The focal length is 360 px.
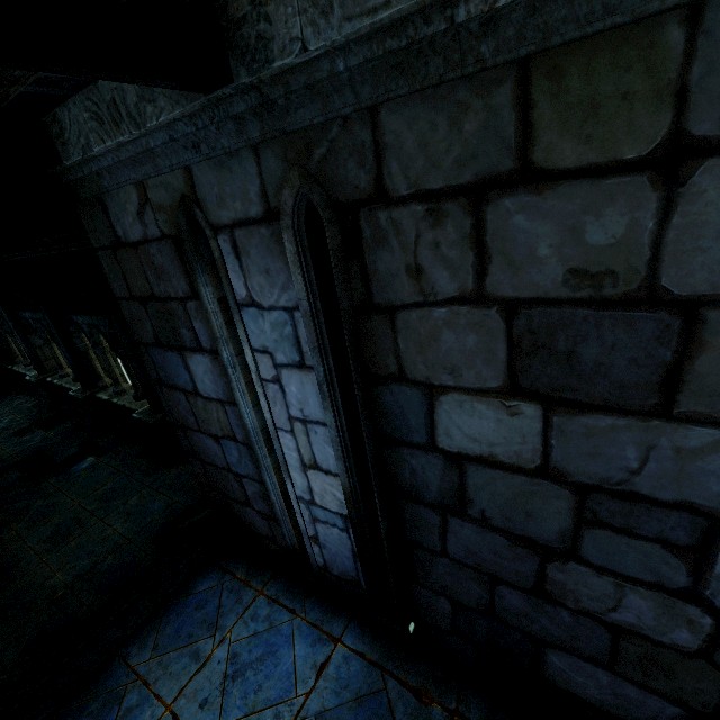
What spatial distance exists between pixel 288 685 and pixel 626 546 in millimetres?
2900

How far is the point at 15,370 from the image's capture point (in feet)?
40.8

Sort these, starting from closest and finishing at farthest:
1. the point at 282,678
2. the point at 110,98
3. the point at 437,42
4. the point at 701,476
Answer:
the point at 437,42, the point at 701,476, the point at 110,98, the point at 282,678

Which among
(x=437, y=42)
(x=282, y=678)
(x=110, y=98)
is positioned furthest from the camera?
(x=282, y=678)

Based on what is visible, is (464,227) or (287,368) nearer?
(464,227)

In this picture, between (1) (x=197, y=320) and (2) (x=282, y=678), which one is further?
(2) (x=282, y=678)

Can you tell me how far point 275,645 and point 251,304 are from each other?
3109 millimetres

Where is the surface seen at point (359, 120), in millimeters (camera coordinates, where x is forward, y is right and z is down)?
(1531, -2, -1017)

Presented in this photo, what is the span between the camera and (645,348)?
134 centimetres

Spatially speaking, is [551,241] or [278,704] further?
[278,704]

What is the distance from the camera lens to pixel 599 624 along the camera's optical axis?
80.4 inches

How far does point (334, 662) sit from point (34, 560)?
5755 mm

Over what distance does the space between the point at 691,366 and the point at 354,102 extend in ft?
5.39

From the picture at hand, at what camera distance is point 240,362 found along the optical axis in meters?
2.86

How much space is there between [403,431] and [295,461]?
3.91 feet

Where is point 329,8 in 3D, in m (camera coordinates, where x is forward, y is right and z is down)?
(1.27, -0.11, -1.24)

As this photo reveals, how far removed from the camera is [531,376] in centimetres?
162

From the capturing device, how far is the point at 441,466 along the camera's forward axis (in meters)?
2.14

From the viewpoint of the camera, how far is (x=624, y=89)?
109cm

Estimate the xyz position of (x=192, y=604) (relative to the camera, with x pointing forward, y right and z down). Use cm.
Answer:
(377, -175, 256)

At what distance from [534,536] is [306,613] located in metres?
2.59

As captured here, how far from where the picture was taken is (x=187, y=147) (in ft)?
6.80

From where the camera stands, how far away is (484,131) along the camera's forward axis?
1.31 m
